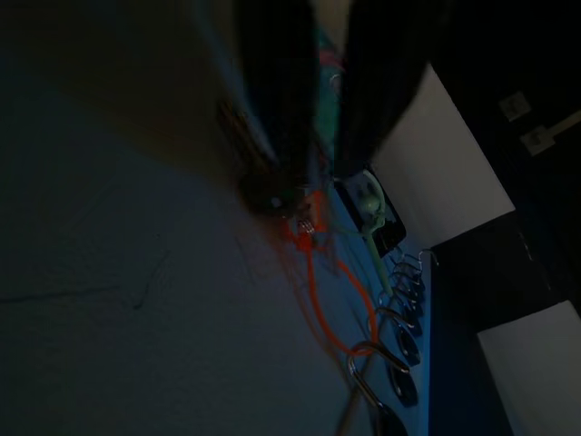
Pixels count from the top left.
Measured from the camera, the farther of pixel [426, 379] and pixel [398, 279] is pixel [398, 279].
